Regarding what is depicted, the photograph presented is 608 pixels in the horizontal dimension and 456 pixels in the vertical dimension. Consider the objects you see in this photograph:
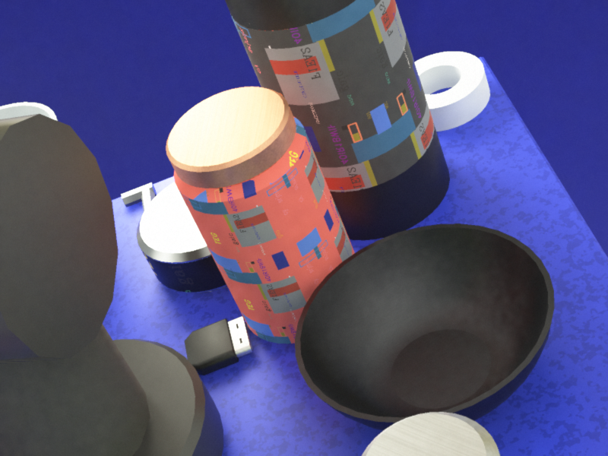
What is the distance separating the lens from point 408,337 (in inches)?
25.45

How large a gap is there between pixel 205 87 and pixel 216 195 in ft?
5.825

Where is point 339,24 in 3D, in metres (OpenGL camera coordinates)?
(0.019, 0.107, -0.626)

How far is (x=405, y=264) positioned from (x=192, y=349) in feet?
0.438

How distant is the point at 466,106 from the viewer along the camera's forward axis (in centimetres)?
76.9

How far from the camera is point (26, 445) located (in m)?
0.571

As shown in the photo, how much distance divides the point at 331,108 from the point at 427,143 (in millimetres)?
75

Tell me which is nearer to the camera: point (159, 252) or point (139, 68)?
point (159, 252)

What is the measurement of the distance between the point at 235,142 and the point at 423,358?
0.498 ft

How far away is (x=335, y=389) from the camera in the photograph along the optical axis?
60.9 centimetres

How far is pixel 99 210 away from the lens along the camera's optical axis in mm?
558

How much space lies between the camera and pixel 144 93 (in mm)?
2411

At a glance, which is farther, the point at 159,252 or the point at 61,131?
the point at 159,252

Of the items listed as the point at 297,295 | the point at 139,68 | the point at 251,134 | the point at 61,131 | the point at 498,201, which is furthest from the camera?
the point at 139,68

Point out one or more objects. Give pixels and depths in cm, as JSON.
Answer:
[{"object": "plug", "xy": [218, 345], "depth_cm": 68.2}]

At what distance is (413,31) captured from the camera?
2.262 metres

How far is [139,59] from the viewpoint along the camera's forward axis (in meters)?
2.522

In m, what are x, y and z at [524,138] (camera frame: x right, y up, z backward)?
(0.137, 0.056, -0.746)
